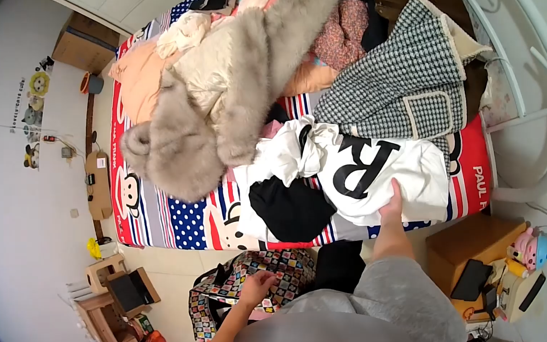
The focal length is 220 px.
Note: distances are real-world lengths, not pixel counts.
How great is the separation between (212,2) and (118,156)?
106.4 centimetres

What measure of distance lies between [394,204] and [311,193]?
27.3 cm

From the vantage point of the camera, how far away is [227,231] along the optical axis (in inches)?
34.52

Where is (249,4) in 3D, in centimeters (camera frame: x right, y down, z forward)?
(-9.9, -61.5, 64.9)

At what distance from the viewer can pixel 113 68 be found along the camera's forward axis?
114.9 centimetres

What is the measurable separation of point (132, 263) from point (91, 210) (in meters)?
0.91

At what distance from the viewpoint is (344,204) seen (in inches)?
24.63

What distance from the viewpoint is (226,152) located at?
77.6cm

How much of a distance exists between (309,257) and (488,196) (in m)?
0.92

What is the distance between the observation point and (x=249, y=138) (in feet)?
2.43

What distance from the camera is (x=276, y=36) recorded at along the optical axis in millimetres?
591

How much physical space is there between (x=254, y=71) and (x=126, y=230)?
1.21 metres

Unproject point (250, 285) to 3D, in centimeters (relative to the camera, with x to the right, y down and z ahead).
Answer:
(-5.8, 27.4, 47.5)

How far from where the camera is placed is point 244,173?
2.670 ft

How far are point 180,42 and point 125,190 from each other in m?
0.91

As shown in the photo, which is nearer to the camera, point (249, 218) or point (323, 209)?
point (323, 209)

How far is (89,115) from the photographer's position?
2.17 m

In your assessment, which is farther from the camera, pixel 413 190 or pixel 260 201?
pixel 260 201

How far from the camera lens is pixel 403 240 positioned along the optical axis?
0.38 m

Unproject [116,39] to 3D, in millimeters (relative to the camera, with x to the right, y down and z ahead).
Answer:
(-2140, -1693, 1996)
